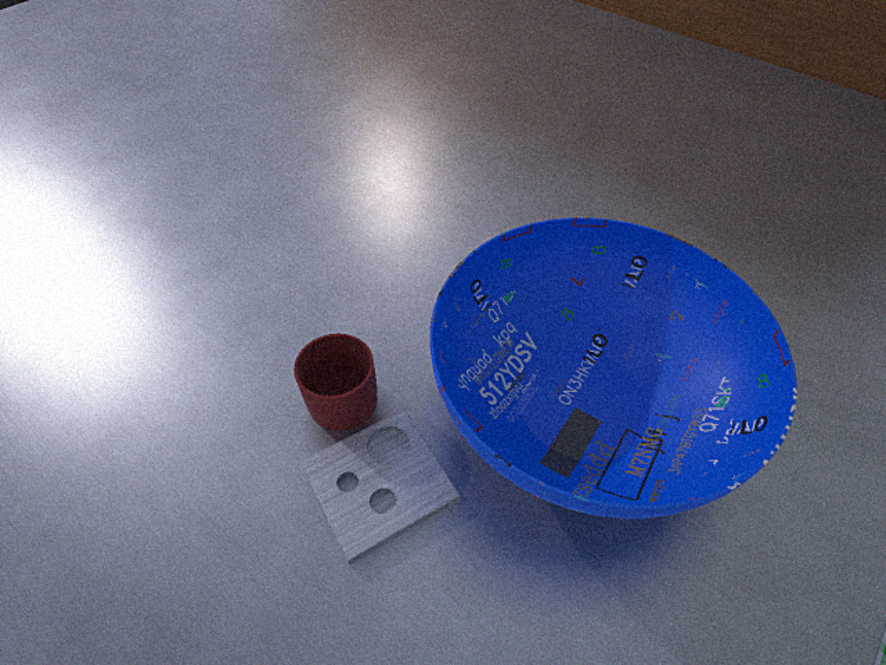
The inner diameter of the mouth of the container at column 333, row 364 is 5.4 cm.
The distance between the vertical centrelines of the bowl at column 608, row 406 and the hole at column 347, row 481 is 19.3 cm.
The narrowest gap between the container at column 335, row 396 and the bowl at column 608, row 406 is 4.8 cm.
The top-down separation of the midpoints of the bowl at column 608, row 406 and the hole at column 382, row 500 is 17.5 cm.
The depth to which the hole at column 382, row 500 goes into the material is 0.8 cm.
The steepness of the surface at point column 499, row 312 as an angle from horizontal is 44 degrees.
